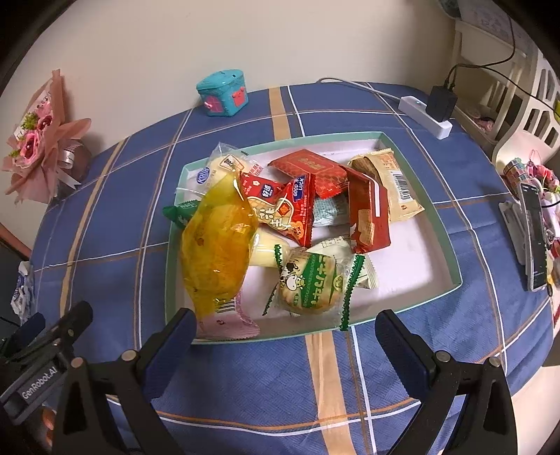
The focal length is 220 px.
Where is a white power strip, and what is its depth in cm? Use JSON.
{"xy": [425, 117], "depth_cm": 28.6}
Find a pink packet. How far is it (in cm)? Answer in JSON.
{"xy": [228, 324], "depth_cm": 16.4}
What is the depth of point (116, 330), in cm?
20.1
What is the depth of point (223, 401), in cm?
15.9
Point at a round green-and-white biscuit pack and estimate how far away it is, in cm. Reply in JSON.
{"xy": [312, 284], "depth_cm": 16.5}
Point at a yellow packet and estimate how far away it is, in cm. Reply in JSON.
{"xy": [217, 245], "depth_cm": 14.3}
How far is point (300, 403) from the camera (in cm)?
15.5
